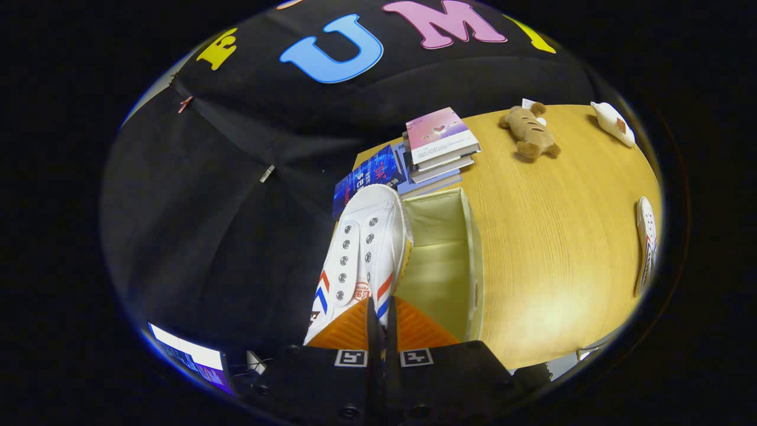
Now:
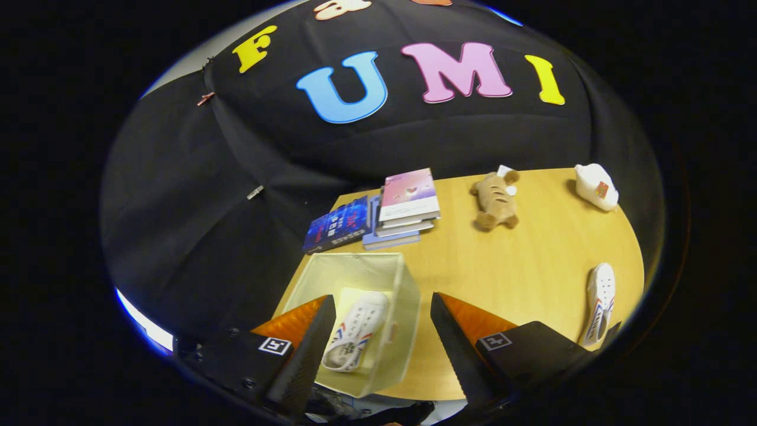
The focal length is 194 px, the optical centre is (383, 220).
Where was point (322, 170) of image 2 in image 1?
[332, 134]
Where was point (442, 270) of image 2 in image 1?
[496, 209]
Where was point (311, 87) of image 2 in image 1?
[297, 57]
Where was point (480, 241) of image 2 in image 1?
[527, 172]
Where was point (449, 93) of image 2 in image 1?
[448, 39]
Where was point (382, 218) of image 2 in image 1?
[415, 160]
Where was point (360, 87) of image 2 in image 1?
[351, 46]
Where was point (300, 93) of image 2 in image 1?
[286, 66]
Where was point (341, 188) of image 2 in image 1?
[357, 147]
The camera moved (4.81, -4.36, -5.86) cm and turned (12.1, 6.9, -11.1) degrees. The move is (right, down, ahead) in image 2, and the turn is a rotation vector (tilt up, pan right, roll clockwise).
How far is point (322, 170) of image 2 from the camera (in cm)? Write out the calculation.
In image 1: (332, 134)
Lens distortion: too large to triangulate
Depth by eye ≈ 87.2 cm
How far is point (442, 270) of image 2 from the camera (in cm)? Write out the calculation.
In image 1: (496, 209)
Lens distortion: too large to triangulate
Depth by eye ≈ 43.7 cm
